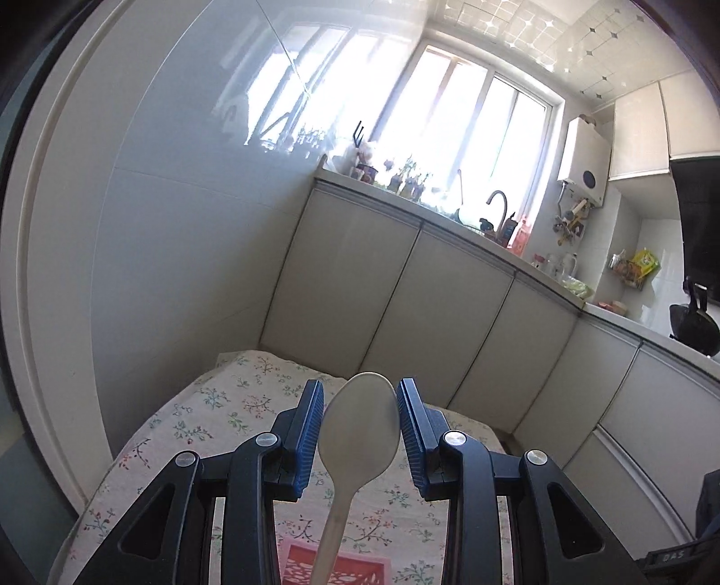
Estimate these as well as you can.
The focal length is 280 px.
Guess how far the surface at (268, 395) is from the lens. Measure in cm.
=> 42.9
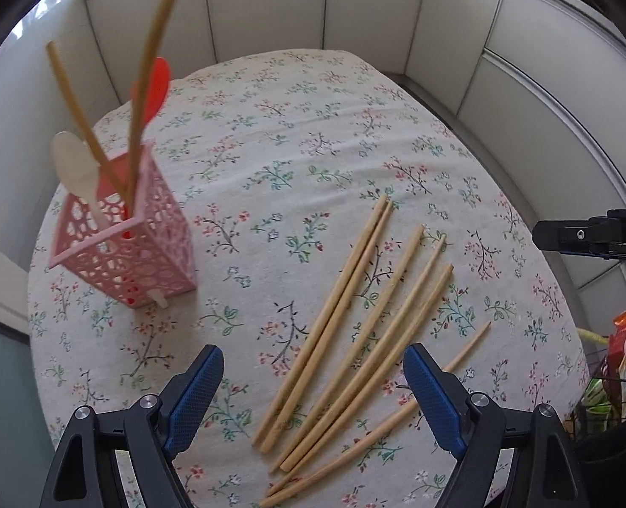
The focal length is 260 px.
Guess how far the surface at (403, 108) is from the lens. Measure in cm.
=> 34.7
